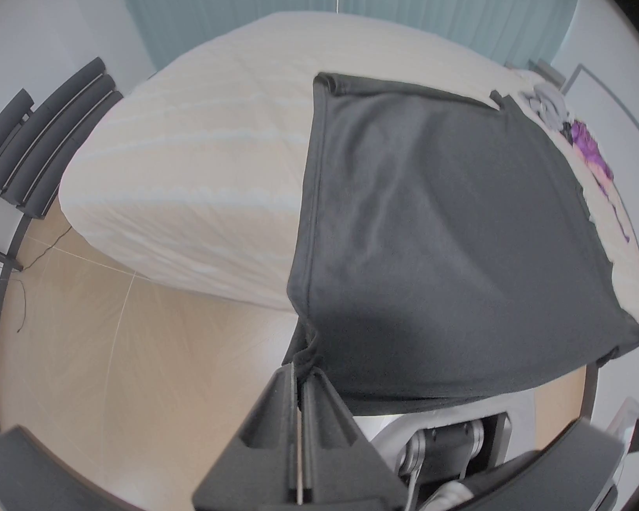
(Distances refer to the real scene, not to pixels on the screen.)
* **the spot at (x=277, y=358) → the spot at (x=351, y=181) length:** 49 centimetres.
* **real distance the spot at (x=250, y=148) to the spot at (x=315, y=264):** 14 centimetres.
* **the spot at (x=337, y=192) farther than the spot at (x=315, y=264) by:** 2 centimetres.
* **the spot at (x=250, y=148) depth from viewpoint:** 18 centimetres.
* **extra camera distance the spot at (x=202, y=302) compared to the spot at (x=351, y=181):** 36 centimetres.
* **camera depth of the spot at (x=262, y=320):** 53 centimetres.
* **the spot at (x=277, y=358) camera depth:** 50 centimetres.
